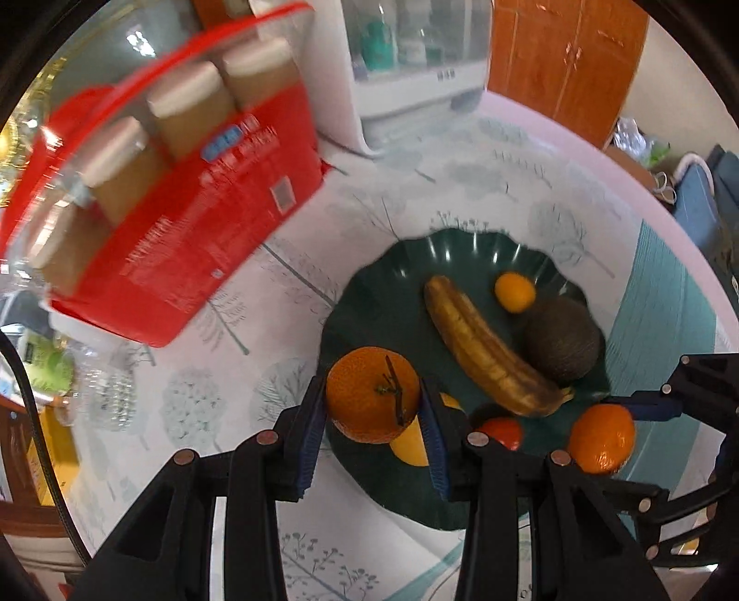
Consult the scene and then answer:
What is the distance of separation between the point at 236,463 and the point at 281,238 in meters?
0.26

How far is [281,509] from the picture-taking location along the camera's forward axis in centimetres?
18.3

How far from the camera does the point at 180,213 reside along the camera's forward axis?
169mm

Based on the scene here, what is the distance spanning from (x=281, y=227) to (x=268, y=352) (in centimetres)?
13.9

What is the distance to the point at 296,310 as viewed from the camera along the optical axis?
9.80 inches

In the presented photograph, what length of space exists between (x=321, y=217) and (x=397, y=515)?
0.948 feet

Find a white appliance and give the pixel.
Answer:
(416, 60)

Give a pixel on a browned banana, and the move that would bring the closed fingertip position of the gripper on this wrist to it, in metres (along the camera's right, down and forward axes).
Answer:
(485, 347), offset (0.078, -0.012, 0.046)

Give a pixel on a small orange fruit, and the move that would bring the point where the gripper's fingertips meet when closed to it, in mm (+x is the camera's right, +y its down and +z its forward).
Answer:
(514, 291), offset (116, -52, 73)

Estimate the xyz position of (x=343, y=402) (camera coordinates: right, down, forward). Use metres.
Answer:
(-0.009, 0.032, 0.100)

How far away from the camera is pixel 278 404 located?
21.8 centimetres

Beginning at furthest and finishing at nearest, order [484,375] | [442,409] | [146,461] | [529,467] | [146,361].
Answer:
1. [146,361]
2. [146,461]
3. [484,375]
4. [442,409]
5. [529,467]

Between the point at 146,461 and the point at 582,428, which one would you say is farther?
the point at 146,461

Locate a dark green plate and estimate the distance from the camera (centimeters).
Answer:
(393, 287), 23.0 centimeters

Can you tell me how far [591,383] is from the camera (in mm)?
178

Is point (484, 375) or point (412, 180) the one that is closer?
point (484, 375)

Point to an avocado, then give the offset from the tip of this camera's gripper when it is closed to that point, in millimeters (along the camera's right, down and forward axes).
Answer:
(561,340), offset (132, -16, 30)

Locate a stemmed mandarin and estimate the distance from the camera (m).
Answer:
[370,393], 0.097 m

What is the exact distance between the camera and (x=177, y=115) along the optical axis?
0.12 m

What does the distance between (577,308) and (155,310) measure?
0.34 meters

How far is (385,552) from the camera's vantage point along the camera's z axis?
16.3cm

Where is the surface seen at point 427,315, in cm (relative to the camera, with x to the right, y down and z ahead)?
(4.8, 0.2, 22.6)

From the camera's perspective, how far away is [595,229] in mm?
254
